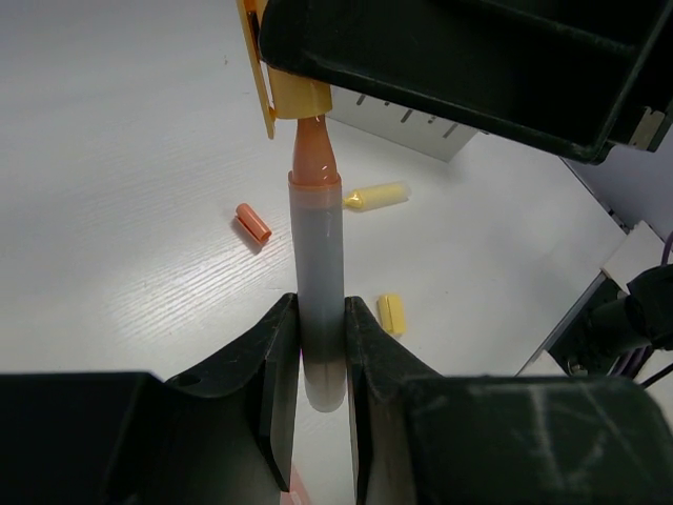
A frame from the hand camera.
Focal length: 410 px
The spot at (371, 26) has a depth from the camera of 84 mm.
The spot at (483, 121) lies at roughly 94 mm from the camera.
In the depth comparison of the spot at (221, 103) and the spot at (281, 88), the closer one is the spot at (281, 88).
